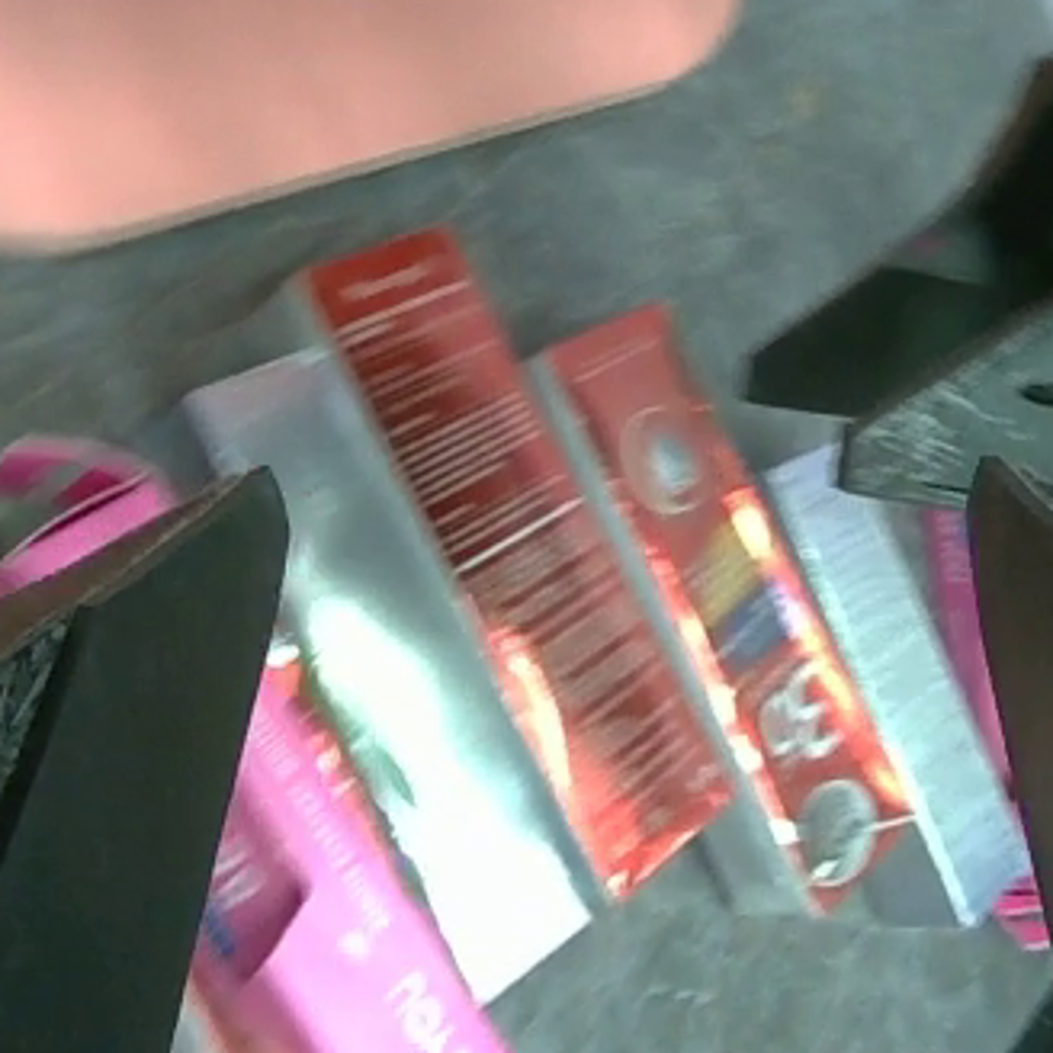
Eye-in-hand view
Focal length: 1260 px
What would a ruler say the red Muesrgtei carton at (743, 617) is, lengthwise?
=> 193 mm
Which one is closer up, the pink carton at (322, 964) or the red Muesrgtei carton at (743, 617)?
=> the pink carton
